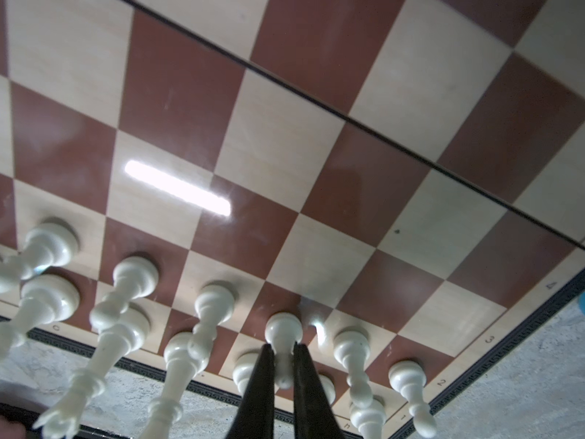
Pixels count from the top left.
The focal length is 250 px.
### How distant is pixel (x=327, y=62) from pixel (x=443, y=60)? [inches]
Estimated: 1.2 inches.

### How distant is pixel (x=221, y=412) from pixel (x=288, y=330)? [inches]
Estimated: 4.3 inches.

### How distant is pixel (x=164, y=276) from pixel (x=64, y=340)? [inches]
Estimated: 2.6 inches.

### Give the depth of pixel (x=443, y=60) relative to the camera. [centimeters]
That's 6.7 centimeters.

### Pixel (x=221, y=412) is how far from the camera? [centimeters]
Maybe 16.3 centimeters.

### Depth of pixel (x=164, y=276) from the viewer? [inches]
The camera is 3.8 inches from pixel (x=164, y=276).

